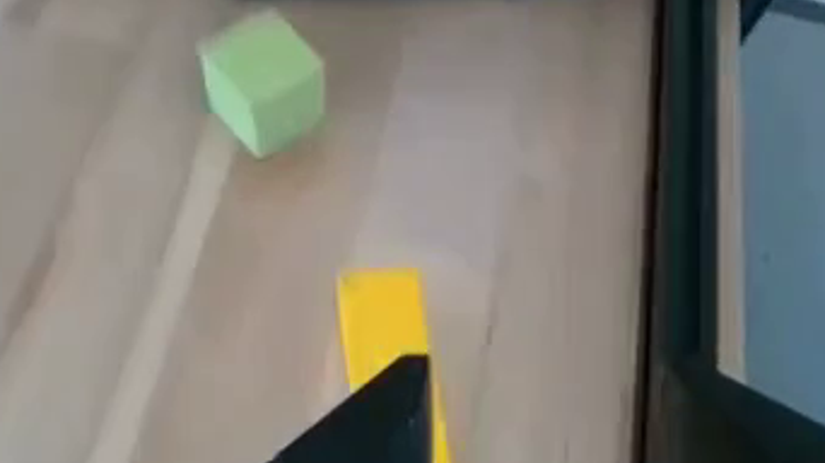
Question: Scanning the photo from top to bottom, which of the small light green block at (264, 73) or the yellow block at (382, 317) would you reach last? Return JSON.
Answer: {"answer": "the yellow block"}

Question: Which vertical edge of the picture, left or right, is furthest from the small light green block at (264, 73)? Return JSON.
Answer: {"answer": "right"}

